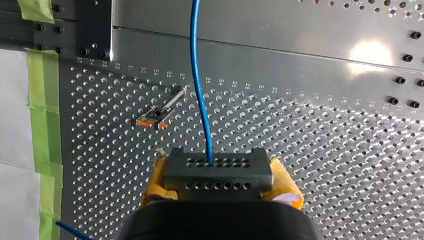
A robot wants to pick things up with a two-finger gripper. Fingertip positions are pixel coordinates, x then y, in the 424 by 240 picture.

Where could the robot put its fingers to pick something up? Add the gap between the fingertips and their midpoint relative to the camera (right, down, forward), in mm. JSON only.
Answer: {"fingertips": [[126, 111], [186, 120]], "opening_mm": 68, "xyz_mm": [-64, -14, 336]}

